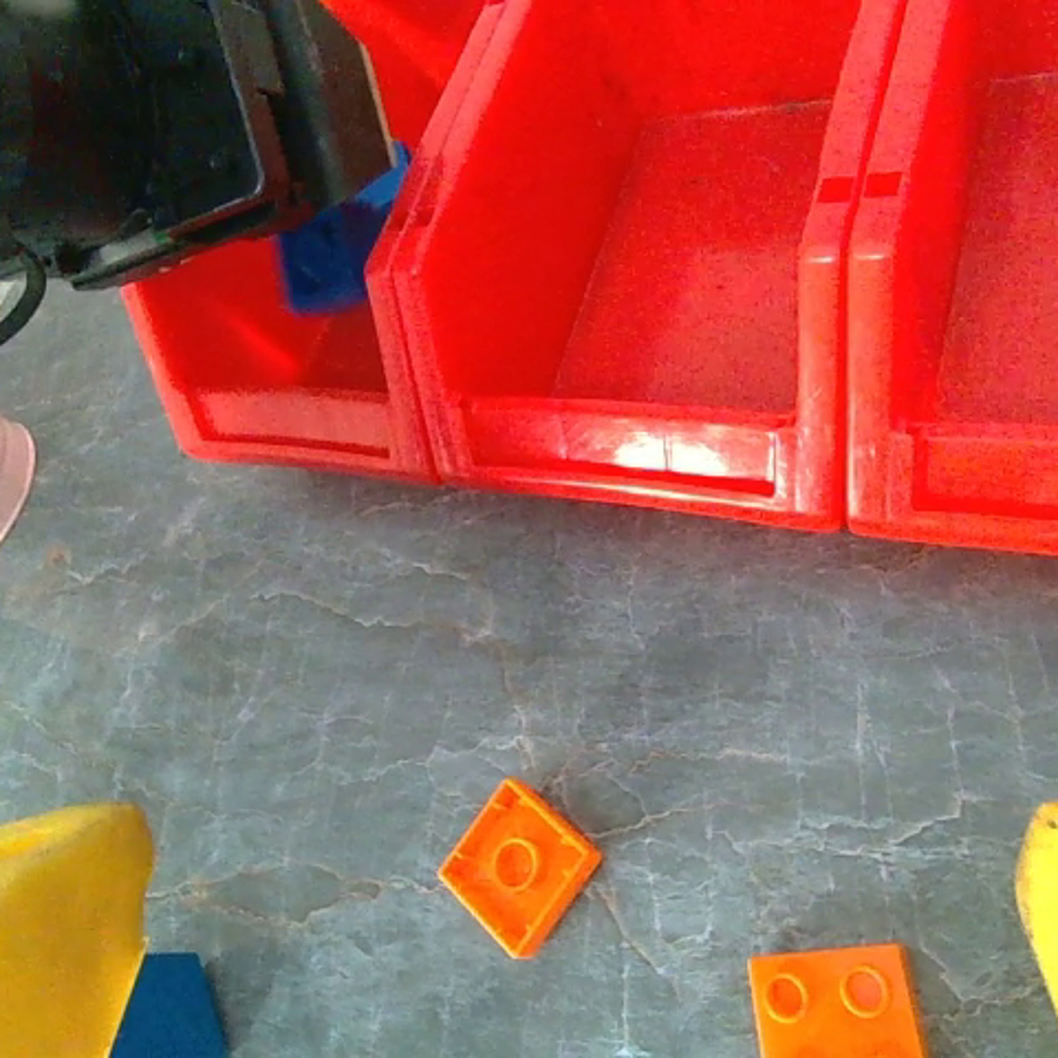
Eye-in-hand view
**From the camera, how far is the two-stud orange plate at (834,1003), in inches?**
6.9 in

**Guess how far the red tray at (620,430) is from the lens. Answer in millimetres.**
225 mm

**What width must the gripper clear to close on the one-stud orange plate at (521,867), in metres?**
0.033 m

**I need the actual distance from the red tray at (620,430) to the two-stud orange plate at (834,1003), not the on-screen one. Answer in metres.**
0.139 m

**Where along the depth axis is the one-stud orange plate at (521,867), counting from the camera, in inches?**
8.8 in

